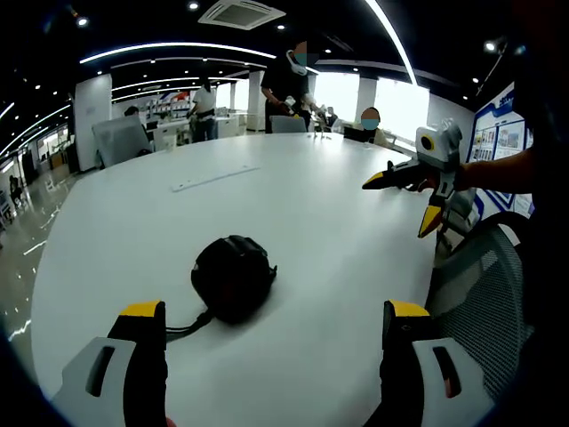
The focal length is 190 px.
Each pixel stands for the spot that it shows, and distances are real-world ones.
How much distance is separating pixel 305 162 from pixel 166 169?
1.829ft

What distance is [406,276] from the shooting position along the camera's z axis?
258 millimetres

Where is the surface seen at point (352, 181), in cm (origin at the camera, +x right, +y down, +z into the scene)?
(25.2, -12.3, 62.2)

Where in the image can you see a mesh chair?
(498,294)

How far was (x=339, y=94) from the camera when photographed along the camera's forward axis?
4.72m

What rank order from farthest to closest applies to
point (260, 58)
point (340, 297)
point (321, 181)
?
1. point (260, 58)
2. point (321, 181)
3. point (340, 297)

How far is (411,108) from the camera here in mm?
3554

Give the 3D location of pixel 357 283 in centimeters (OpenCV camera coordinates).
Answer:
(11.6, 10.1, 25.3)

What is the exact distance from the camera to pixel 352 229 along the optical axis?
14.46 inches

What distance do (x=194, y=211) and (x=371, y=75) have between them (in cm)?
596.5

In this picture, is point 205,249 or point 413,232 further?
point 413,232

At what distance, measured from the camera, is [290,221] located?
0.38 m

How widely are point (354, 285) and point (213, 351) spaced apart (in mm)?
210

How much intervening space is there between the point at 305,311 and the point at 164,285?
0.644 feet

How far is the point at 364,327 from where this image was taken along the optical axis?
0.19 metres

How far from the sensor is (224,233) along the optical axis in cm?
32.9

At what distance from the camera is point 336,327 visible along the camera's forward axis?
7.69 inches

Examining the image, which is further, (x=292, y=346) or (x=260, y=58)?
(x=260, y=58)
